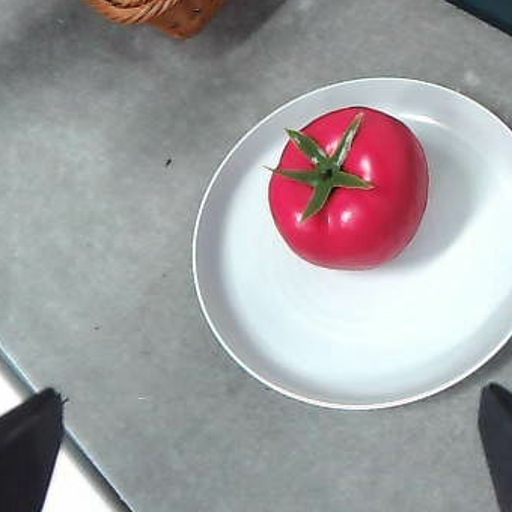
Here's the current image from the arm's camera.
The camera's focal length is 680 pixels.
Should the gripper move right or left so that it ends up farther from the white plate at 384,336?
Left
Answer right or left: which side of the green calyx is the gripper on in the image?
Left
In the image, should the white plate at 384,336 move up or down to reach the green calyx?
Up
